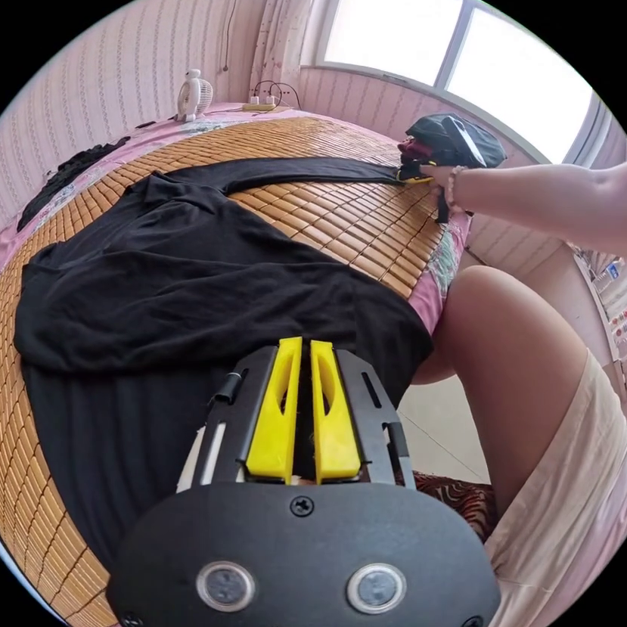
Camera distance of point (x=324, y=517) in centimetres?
That's 3.8cm.
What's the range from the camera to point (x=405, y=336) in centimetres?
It's about 27.0cm away.
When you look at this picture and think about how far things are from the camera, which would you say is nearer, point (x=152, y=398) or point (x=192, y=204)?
Point (x=152, y=398), it seems.
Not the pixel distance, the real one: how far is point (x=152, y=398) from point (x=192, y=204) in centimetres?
approx 34.6cm
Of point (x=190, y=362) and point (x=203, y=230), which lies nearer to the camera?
That's point (x=190, y=362).
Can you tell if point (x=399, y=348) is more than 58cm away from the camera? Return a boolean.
False
